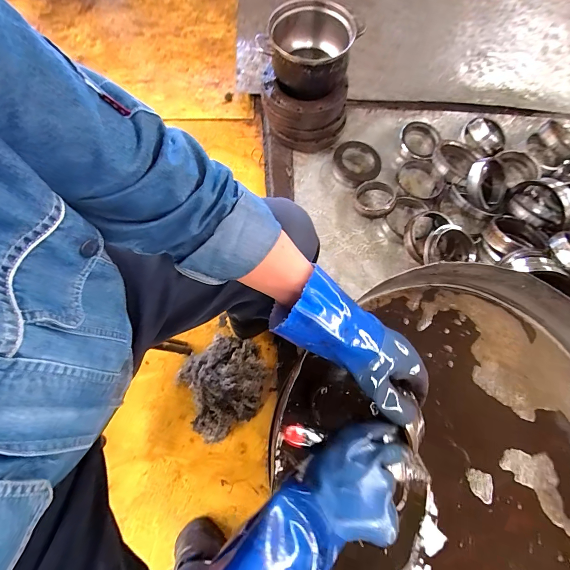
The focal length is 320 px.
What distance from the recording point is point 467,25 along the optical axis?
1.112 m

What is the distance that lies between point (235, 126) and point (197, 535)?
3.509ft

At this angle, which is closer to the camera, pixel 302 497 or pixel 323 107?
pixel 302 497

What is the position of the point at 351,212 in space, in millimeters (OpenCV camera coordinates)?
(192, -208, 893)

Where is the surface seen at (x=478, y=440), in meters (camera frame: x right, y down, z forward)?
(0.288, 0.230, 0.475)

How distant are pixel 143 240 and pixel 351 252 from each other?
617mm

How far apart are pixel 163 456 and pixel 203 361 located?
208mm

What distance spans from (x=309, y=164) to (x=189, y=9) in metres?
0.883

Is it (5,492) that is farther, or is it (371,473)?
(371,473)

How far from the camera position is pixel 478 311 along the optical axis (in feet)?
1.774

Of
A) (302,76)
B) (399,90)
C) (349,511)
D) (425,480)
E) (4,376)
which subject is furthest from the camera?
(399,90)

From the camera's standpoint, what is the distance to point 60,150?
0.215m

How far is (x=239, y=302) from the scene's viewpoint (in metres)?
0.465

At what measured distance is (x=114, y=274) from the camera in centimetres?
30.3

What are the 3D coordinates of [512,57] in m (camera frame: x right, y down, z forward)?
(0.807, -0.807, 1.052)

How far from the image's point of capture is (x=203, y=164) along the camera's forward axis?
12.40 inches

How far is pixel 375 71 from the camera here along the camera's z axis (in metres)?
1.014

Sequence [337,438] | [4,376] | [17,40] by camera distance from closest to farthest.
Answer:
[17,40] → [4,376] → [337,438]

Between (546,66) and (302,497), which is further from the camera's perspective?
(546,66)

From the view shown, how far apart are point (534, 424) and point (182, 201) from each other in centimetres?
58.4

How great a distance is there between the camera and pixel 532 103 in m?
1.001

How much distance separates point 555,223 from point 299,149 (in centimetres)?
73.2

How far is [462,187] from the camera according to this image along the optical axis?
858 millimetres
